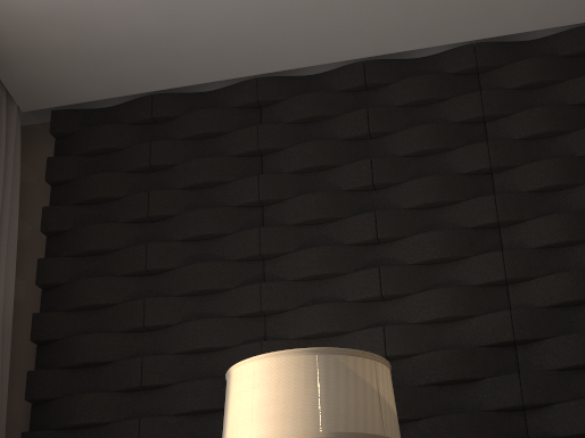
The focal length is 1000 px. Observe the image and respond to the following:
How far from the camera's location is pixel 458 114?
3409 millimetres

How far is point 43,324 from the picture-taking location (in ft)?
11.4

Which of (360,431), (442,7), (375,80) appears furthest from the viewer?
(375,80)

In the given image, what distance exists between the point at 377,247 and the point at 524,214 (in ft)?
1.63

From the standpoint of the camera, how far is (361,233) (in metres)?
3.31

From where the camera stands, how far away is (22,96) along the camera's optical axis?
3.76 metres

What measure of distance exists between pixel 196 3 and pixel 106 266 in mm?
963

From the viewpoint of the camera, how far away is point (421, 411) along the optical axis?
9.98ft

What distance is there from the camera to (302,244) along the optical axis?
11.1 ft

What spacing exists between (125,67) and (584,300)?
1.78 metres

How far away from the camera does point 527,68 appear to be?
11.1 feet

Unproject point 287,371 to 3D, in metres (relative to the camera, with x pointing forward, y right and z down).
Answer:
(2.46, -0.01, 0.37)

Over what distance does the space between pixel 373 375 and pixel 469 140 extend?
116 centimetres

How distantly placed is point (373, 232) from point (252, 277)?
1.44 ft

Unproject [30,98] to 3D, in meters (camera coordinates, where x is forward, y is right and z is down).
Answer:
(3.78, -0.96, -0.45)

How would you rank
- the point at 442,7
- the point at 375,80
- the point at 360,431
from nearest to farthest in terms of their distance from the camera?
the point at 360,431
the point at 442,7
the point at 375,80

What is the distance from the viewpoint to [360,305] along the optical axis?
128 inches

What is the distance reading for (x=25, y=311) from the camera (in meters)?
3.62

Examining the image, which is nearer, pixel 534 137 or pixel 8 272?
pixel 534 137

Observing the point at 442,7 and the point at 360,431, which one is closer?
the point at 360,431

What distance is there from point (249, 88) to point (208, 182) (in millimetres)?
389

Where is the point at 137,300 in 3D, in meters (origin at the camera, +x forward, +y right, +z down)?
(3.43, -0.51, 0.27)

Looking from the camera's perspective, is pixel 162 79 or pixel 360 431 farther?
pixel 162 79
